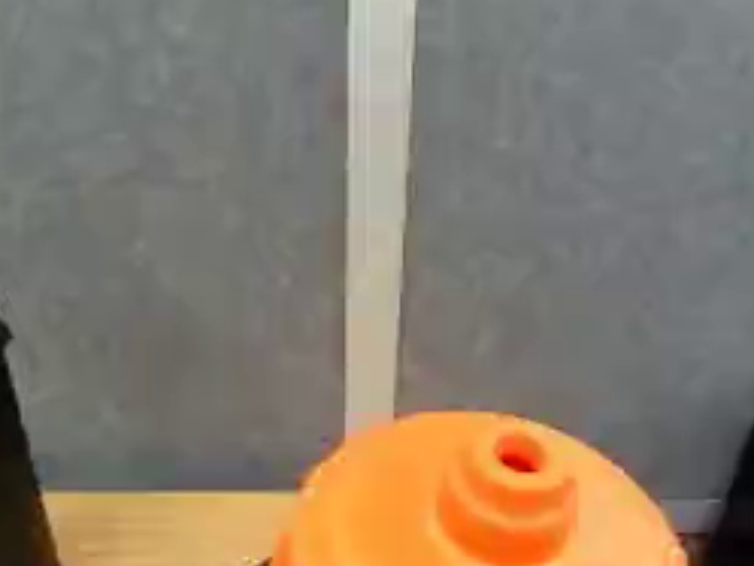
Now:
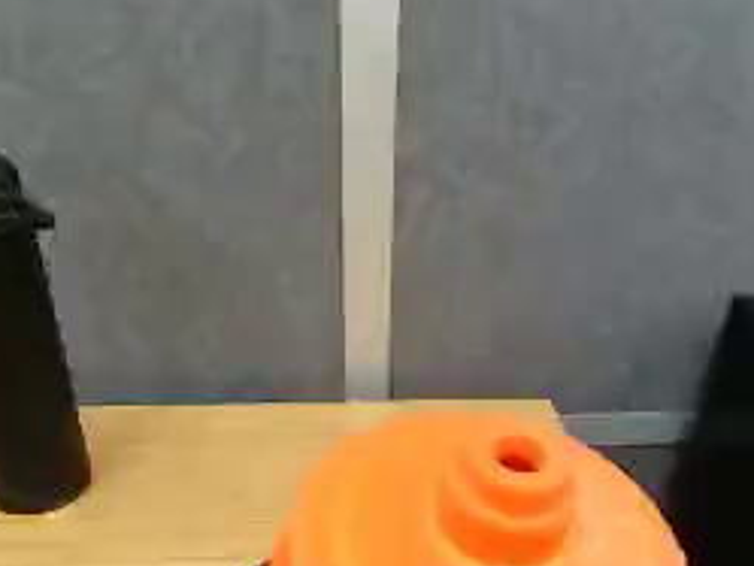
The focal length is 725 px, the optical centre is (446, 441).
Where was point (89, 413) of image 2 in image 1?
[62, 507]
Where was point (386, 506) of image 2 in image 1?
moved
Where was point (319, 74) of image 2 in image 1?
[323, 150]
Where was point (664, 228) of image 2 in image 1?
[695, 313]
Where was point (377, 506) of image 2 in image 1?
moved
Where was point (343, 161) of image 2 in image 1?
[348, 242]
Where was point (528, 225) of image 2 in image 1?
[547, 308]
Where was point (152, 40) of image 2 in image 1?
[141, 113]
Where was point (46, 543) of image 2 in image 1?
out of view
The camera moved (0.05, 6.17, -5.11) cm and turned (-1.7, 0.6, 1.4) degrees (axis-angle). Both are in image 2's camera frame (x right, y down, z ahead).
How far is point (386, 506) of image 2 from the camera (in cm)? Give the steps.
Match in image 1: it moved, so can't triangulate
Depth ~ 10.1 cm
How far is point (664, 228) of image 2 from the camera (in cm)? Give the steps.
Match in image 1: (695, 313)
Lens distortion: small
Corrected for the turn = (695, 313) rotated by (1.7, -0.6, -1.4) degrees = (684, 285)
Disparity in y = 285 - 228 = 57 px
Pixels from centre = 285 - 441 = -156 px
Depth = (focal length * move down - pixels from centre * move ahead) / disparity = (725 * 6.17 - (-156) * (-5.11)) / 57 = (4473.25 - 797.16) / 57 = 3676.09 / 57 = 64.5 cm
